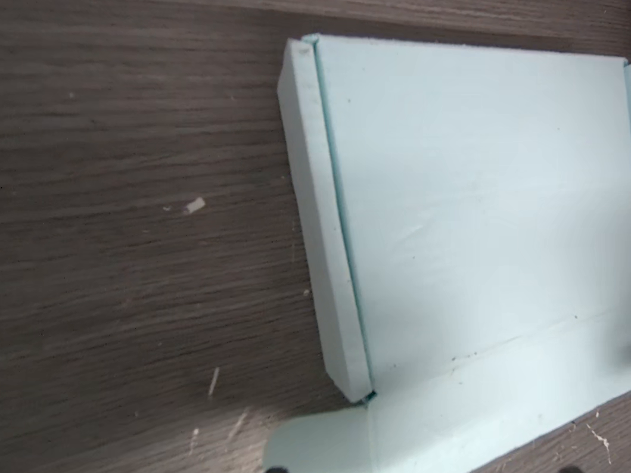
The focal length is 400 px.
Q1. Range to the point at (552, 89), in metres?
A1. 0.144 metres

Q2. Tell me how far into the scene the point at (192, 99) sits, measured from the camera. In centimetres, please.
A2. 15.5 centimetres

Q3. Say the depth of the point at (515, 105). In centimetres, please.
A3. 13.9 centimetres

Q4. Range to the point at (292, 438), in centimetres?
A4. 12.0 centimetres

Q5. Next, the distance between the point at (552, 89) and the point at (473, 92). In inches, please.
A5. 1.5 inches

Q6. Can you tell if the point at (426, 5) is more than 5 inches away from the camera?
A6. Yes

